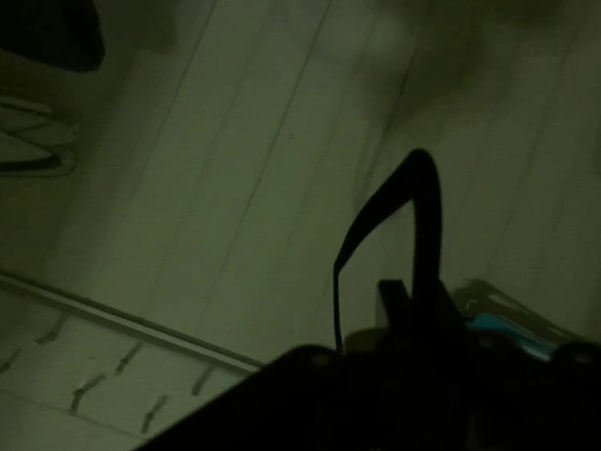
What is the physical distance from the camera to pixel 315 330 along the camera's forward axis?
88.6 cm

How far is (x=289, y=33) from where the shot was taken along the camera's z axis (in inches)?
36.19

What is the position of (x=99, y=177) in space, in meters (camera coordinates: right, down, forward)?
(-0.294, -0.070, 0.856)

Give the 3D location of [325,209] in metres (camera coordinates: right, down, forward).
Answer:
(0.038, -0.024, 0.904)

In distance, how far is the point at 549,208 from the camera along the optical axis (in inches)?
38.05

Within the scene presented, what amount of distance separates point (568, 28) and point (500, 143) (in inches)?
9.43

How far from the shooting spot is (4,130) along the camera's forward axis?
833 mm

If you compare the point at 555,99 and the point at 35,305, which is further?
the point at 555,99

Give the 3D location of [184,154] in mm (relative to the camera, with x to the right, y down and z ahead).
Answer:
(-174, -106, 877)

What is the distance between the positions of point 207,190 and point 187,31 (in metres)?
0.24

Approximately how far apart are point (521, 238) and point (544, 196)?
83 mm

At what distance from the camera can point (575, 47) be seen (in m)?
0.99

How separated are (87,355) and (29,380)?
0.274ft

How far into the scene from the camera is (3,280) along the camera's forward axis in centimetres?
81.5

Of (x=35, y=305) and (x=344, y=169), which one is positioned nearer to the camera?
(x=35, y=305)

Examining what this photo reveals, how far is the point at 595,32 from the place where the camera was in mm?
1003

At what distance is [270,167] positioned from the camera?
896 millimetres

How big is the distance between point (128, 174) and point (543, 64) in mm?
702

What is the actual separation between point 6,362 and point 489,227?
75.6 centimetres

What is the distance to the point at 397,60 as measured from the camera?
3.094 ft

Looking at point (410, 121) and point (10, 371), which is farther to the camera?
point (410, 121)
